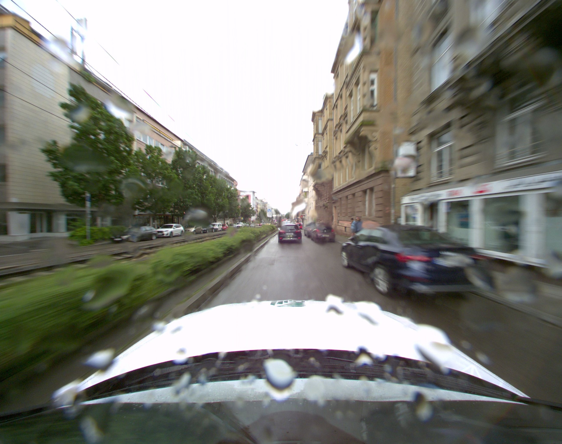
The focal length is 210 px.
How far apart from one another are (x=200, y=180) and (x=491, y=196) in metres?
40.5

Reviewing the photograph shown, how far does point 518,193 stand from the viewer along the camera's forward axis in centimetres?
493

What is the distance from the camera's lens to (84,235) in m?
16.8

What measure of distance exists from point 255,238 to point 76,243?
1421cm

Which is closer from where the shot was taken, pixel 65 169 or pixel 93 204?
pixel 65 169

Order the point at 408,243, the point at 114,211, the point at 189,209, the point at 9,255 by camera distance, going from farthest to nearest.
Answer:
the point at 189,209
the point at 114,211
the point at 9,255
the point at 408,243

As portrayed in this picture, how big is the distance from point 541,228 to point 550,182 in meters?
1.14

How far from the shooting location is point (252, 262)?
27.2ft

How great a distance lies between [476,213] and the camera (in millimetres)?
6039

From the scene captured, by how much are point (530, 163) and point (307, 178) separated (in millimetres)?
51381

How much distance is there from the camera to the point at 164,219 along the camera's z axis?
36.6 m

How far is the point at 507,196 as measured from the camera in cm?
548

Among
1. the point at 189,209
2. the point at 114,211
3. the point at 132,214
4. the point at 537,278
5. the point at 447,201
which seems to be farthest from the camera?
the point at 189,209

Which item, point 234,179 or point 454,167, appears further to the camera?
point 234,179

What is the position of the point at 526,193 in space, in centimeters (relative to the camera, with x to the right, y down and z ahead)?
(548, -61, 478)

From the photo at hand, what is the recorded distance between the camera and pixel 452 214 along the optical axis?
7.29m

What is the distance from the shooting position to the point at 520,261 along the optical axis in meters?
4.92

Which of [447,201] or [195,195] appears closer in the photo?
[447,201]

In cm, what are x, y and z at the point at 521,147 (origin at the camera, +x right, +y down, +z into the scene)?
(595, -183, 530)

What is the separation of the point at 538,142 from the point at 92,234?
25123 millimetres

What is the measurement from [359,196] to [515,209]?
1142 cm

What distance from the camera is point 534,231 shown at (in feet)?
15.2

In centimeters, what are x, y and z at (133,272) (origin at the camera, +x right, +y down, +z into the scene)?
(-221, 74, 307)
